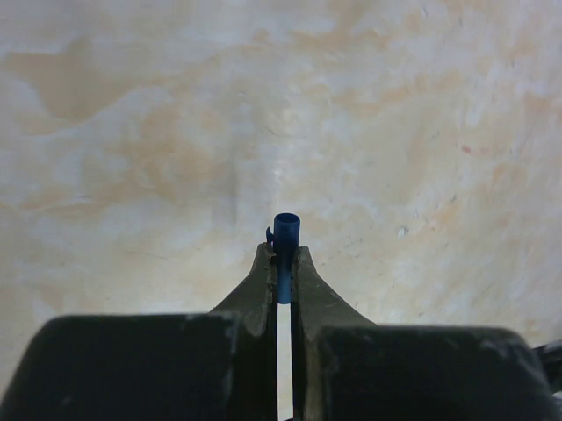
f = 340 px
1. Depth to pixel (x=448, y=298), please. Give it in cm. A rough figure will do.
around 28 centimetres
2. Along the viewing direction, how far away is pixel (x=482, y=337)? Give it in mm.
around 32 millimetres
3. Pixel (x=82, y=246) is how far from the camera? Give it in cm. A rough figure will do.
around 16 centimetres
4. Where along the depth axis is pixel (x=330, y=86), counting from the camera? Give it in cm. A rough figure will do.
around 17 centimetres
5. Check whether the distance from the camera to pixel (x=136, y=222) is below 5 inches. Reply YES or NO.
NO
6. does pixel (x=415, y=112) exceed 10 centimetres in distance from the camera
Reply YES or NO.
YES
